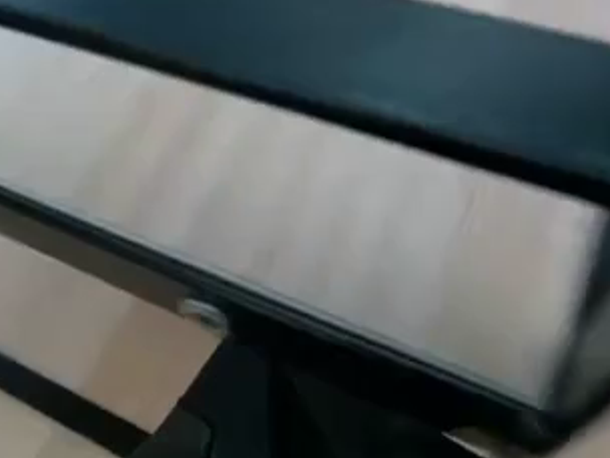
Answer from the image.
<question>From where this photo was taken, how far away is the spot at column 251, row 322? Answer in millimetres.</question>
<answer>Approximately 91 mm</answer>
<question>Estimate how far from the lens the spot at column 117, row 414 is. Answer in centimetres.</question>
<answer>Approximately 21.6 cm</answer>
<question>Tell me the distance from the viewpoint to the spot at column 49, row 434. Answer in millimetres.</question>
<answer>Approximately 210 mm</answer>
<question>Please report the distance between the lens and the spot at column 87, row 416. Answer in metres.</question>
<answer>Approximately 0.214 m</answer>
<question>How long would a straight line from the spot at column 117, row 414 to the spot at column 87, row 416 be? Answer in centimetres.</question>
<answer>Approximately 1.0 cm</answer>
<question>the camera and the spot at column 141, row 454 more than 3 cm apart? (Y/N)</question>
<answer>Y</answer>
